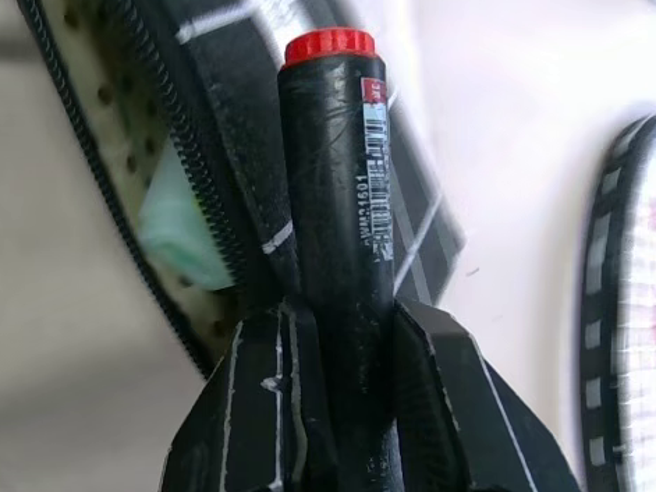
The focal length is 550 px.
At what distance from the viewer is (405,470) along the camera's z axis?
0.268ft

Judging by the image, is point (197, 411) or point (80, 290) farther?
point (80, 290)

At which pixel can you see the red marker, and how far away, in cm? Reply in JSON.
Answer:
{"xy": [333, 162], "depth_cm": 9.1}

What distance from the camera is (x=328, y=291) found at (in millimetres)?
92

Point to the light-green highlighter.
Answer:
(181, 227)

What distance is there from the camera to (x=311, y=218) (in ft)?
0.304

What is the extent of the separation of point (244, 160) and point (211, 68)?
0.019 metres

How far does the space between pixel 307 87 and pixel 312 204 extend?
0.063 ft

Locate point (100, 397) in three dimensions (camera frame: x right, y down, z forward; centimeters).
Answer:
(-5.6, 3.7, 12.9)

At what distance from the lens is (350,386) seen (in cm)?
9.0

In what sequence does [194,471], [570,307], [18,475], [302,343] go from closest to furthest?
[194,471] → [302,343] → [18,475] → [570,307]

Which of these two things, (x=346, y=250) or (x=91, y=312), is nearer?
(x=346, y=250)

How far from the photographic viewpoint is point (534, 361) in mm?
260

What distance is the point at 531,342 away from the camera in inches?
10.25

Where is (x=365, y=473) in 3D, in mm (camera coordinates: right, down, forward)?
(6, 37, 90)

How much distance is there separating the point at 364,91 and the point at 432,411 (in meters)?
0.052

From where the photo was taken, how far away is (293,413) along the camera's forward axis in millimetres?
66

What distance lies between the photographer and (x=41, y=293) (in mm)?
125
